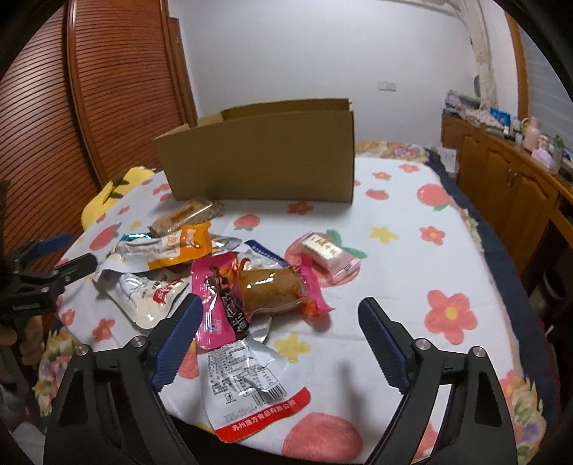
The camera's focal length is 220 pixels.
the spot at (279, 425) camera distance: 3.9 inches
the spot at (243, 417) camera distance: 3.9 inches
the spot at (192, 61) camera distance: 63.6 inches
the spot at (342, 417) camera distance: 3.9 inches
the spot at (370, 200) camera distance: 11.1 inches
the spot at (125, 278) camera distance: 7.5 inches
